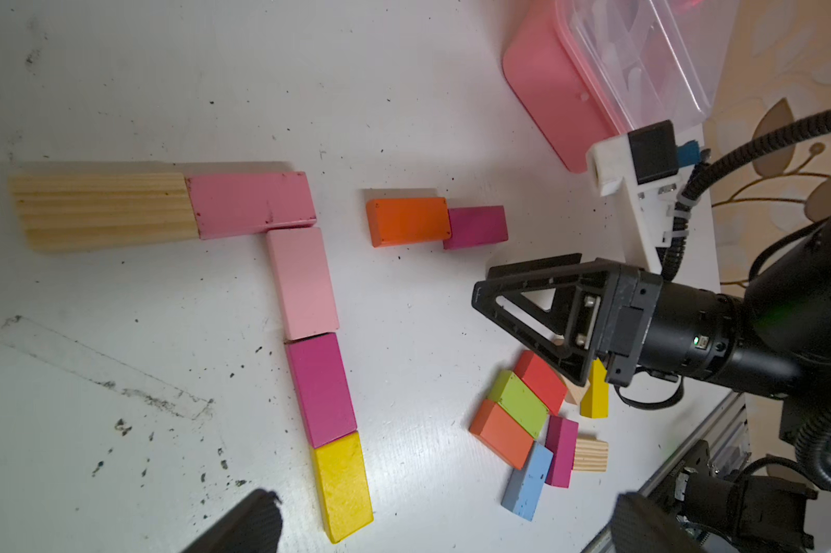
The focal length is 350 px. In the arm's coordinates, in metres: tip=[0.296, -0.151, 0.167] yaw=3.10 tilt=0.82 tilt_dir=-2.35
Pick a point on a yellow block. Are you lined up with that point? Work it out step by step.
Yellow block: at (340, 473)
Spot straight below the gripper: (311, 423)
Gap right in the image: about 0.019 m
Gap up in the image: about -0.031 m
Image right, in the arm's axes = (cos(yaw), sin(yaw)) = (cos(3.10), sin(3.10)) = (-0.999, 0.042)
Image up, in the arm's axes = (-sin(yaw), cos(yaw)) = (-0.042, -0.999)
Move = gap right * image right + gap up * image up = 0.019 * (-0.999, 0.042) + (-0.031) * (-0.042, -0.999) = (-0.018, 0.032) m
Goal = tip + move = (0.296, -0.151) + (-0.018, 0.032) = (0.278, -0.119) m
Length of the move = sqrt((-0.018)^2 + 0.032^2) = 0.037 m
Lined up (within 0.02 m)? 0.037 >= 0.02, so no
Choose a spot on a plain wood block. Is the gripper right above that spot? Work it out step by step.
Plain wood block: at (80, 213)
Spot straight below the gripper: (311, 423)
Gap right in the image: about -0.103 m
Gap up in the image: about 0.099 m
Image right, in the arm's axes = (cos(yaw), sin(yaw)) = (cos(3.10), sin(3.10)) = (-0.999, 0.042)
Image up, in the arm's axes = (-sin(yaw), cos(yaw)) = (-0.042, -0.999)
Move = gap right * image right + gap up * image up = -0.103 * (-0.999, 0.042) + 0.099 * (-0.042, -0.999) = (0.099, -0.103) m
Goal = tip + move = (0.296, -0.151) + (0.099, -0.103) = (0.395, -0.254) m
Length of the move = sqrt(0.099^2 + (-0.103)^2) = 0.143 m
Lined up (within 0.02 m)? 0.143 >= 0.02, so no
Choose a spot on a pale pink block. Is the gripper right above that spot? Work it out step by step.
Pale pink block: at (298, 258)
Spot straight below the gripper: (311, 423)
Gap right in the image: about -0.011 m
Gap up in the image: about 0.092 m
Image right, in the arm's axes = (cos(yaw), sin(yaw)) = (cos(3.10), sin(3.10)) = (-0.999, 0.042)
Image up, in the arm's axes = (-sin(yaw), cos(yaw)) = (-0.042, -0.999)
Move = gap right * image right + gap up * image up = -0.011 * (-0.999, 0.042) + 0.092 * (-0.042, -0.999) = (0.007, -0.092) m
Goal = tip + move = (0.296, -0.151) + (0.007, -0.092) = (0.303, -0.243) m
Length of the move = sqrt(0.007^2 + (-0.092)^2) = 0.092 m
Lined up (within 0.02 m)? 0.092 >= 0.02, so no
